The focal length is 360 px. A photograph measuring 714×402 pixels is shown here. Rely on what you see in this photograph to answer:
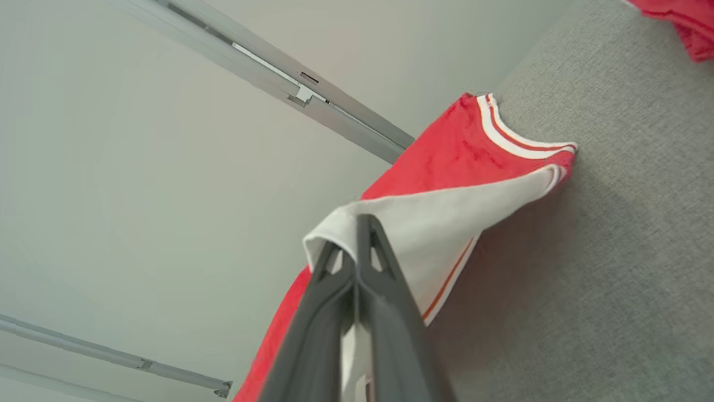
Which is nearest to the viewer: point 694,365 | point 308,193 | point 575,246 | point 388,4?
point 694,365

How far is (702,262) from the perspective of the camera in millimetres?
142

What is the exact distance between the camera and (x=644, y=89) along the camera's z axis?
7.56 inches

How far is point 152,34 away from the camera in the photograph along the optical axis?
1.751 ft

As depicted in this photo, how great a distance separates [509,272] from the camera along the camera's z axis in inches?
8.42

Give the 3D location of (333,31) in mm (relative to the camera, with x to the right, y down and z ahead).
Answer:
(-39, -273, 580)

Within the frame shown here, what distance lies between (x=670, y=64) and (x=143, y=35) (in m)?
0.627

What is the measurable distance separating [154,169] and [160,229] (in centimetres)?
14.9

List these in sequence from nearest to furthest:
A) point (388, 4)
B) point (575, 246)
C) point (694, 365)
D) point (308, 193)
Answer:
1. point (694, 365)
2. point (575, 246)
3. point (388, 4)
4. point (308, 193)

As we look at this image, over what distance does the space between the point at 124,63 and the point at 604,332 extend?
0.678 metres

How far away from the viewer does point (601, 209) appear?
0.606 feet

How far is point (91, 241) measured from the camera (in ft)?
2.440

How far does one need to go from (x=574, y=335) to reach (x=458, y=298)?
0.248ft

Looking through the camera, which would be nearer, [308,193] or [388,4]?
[388,4]

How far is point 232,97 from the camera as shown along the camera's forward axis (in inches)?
24.08

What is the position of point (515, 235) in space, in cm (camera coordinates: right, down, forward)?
(9.5, 2.1, 22.1)

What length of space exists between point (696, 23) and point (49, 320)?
1.212 meters

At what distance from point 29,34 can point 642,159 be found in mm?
751

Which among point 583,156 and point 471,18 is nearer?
point 583,156

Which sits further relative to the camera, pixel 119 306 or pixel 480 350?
pixel 119 306

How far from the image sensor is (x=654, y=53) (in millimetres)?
196

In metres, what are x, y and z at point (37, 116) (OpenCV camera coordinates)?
(-0.546, -0.145, 0.579)

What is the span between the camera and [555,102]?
0.243 m
